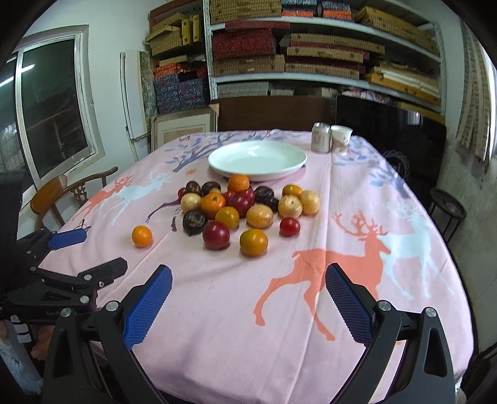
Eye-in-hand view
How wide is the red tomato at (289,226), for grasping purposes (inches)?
1.2 in
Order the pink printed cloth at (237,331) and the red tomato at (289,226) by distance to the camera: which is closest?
the pink printed cloth
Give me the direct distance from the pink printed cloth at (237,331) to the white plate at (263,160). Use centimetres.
44.0 cm
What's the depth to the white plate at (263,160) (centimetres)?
51.7 cm
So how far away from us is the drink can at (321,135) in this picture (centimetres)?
53.8 cm
